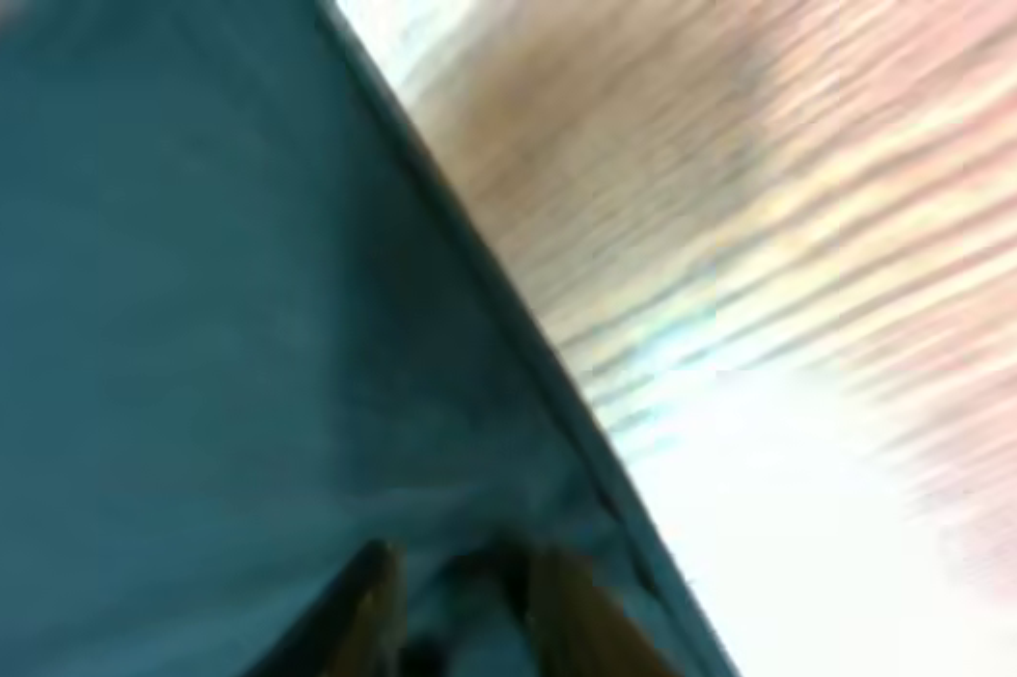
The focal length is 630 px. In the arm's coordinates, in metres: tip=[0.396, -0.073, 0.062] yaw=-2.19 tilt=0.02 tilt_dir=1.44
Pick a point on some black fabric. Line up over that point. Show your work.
Black fabric: pixel (192, 382)
Where the gripper would land: (470, 370)
Gap right in the picture: about -0.071 m
Gap up in the picture: about -0.007 m
Picture right, in the arm's axes = (cos(yaw), sin(yaw)) = (cos(-2.19), sin(-2.19)) = (-0.580, -0.814)
Picture up, in the arm's axes = (-sin(yaw), cos(yaw)) = (0.814, -0.580)
Move = gap right * picture right + gap up * picture up = -0.071 * (-0.580, -0.814) + (-0.007) * (0.814, -0.580) = (0.035, 0.062) m
Goal = tip + move = (0.396, -0.073) + (0.035, 0.062) = (0.431, -0.011) m
Length of the move = sqrt(0.035^2 + 0.062^2) = 0.071 m
Lined up before moving (within 0.02 m)? 0.071 >= 0.02, so no
